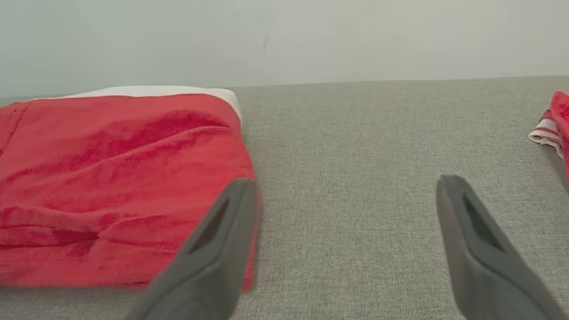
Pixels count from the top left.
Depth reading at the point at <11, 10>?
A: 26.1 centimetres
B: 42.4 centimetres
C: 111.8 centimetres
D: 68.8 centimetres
D
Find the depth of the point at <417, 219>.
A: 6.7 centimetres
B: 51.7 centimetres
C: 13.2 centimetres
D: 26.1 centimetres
D
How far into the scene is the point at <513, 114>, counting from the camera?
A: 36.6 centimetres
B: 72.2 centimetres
A
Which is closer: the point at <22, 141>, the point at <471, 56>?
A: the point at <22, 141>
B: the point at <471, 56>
A
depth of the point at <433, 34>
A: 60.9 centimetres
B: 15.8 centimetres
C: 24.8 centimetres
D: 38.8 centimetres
A
